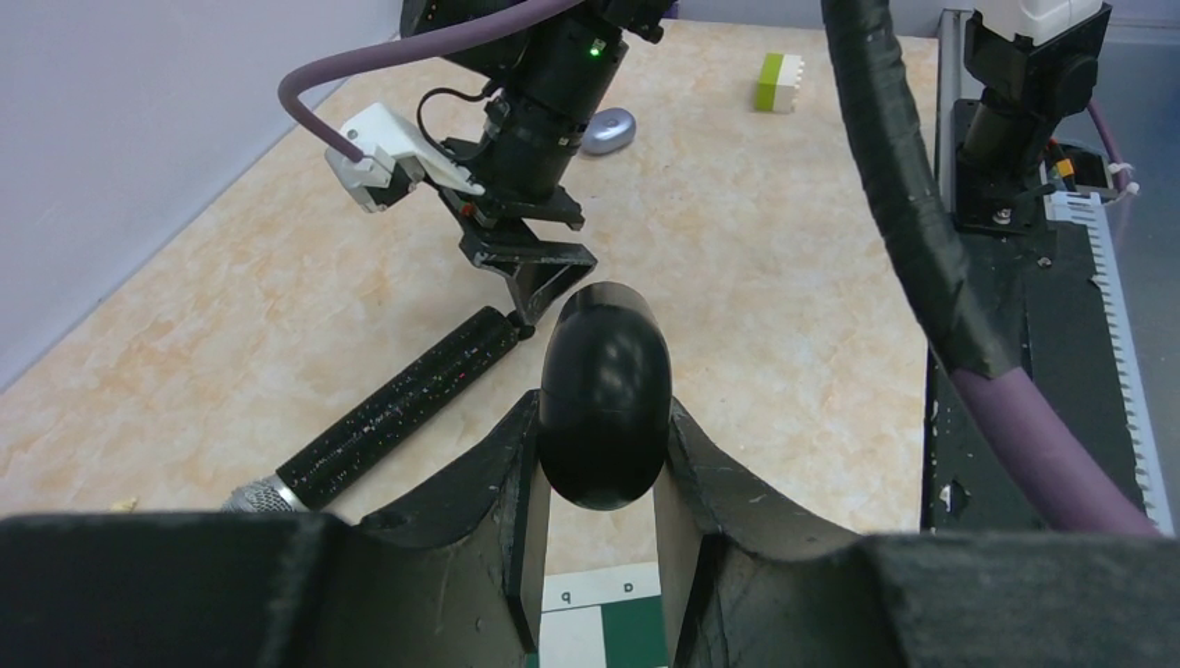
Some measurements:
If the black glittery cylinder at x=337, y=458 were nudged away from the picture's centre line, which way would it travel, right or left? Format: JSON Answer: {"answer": "left"}
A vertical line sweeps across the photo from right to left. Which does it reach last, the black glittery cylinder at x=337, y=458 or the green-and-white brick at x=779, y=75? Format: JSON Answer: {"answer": "the black glittery cylinder"}
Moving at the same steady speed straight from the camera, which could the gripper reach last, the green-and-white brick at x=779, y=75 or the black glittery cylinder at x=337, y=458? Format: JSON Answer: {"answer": "the green-and-white brick"}
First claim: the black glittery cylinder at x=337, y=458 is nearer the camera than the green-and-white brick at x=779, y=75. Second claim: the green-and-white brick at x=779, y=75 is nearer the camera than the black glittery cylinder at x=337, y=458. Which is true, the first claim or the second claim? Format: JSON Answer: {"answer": "the first claim"}
